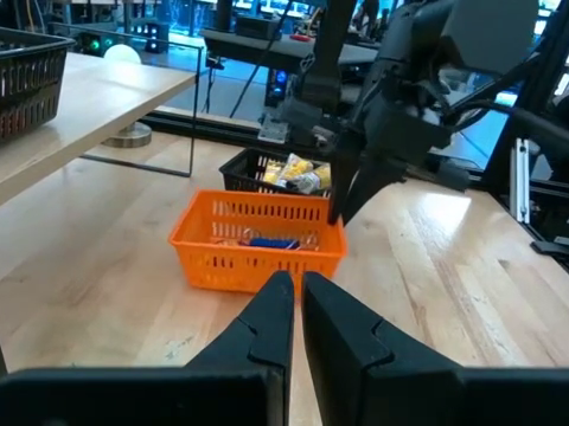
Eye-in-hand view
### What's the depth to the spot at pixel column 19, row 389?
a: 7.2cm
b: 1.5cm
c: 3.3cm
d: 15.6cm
c

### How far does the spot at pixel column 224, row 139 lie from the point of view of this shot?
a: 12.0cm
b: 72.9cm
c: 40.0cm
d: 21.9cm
b

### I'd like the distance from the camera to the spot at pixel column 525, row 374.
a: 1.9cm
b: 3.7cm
b

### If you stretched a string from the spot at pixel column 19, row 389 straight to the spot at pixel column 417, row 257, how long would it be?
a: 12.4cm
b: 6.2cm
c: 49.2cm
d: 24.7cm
c

